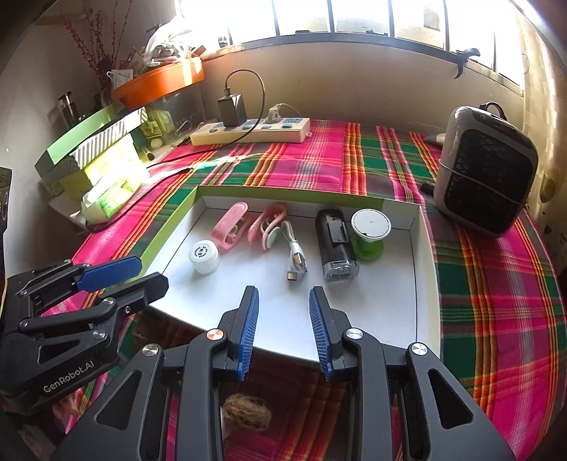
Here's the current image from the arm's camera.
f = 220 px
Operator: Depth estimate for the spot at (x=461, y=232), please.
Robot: Its depth is about 185 millimeters.
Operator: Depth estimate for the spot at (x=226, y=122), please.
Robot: Its depth is about 393 millimeters.
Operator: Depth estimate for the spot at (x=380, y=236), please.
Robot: Its depth is about 158 millimeters.
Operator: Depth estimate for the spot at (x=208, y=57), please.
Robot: Its depth is about 435 millimeters.
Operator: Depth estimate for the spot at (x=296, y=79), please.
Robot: Its depth is about 439 millimeters.
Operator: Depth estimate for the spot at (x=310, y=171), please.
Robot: Its depth is about 281 millimeters.
